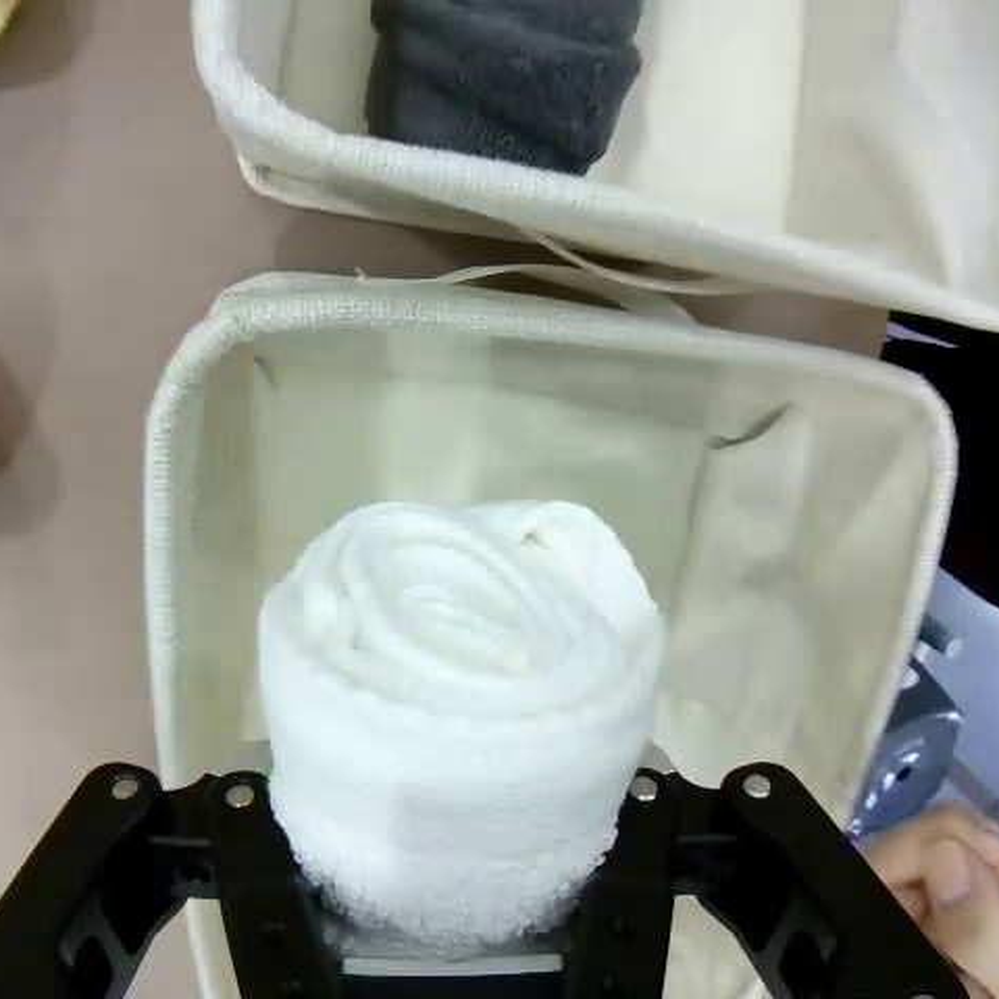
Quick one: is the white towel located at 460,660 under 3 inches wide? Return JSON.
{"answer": true}
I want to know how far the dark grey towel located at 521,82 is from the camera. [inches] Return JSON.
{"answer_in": 6.9}
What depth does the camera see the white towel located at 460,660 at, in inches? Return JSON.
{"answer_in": 3.6}
